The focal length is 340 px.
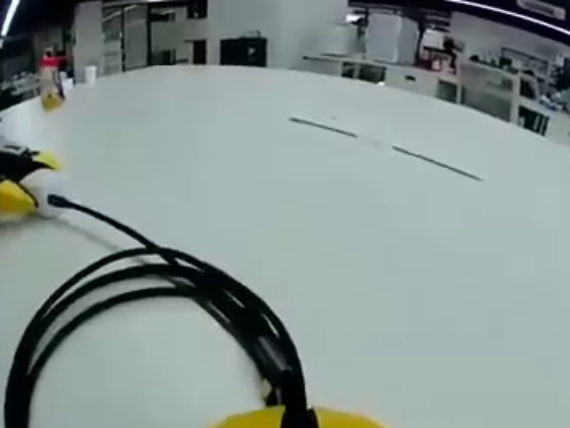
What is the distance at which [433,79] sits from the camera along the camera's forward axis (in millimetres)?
2084

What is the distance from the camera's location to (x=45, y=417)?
10.3 centimetres

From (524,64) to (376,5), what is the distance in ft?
9.369

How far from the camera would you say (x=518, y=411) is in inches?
4.39

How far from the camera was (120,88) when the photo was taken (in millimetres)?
1006

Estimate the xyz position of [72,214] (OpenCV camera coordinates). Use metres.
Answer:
(-0.190, -0.006, 0.260)

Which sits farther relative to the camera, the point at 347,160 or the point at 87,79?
the point at 87,79

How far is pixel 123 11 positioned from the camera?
5290 mm

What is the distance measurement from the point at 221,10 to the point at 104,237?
11.890 ft

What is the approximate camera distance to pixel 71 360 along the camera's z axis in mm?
134

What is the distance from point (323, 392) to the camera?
130 millimetres

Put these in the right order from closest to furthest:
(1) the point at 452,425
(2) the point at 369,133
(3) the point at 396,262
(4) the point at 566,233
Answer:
(1) the point at 452,425, (3) the point at 396,262, (4) the point at 566,233, (2) the point at 369,133

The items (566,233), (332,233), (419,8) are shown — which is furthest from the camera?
(419,8)

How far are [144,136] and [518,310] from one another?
0.481m

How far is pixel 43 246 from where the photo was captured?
0.714ft

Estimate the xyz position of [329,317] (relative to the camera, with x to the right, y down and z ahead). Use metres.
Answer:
(0.023, 0.054, 0.170)

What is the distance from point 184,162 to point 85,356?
25.2 cm

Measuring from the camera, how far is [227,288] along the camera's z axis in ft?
0.583

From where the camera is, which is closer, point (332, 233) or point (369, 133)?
point (332, 233)

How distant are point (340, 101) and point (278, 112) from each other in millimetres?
188

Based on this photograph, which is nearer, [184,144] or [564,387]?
[564,387]

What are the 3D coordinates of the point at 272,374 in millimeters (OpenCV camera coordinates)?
(-6, 69, 133)

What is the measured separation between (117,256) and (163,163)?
182mm
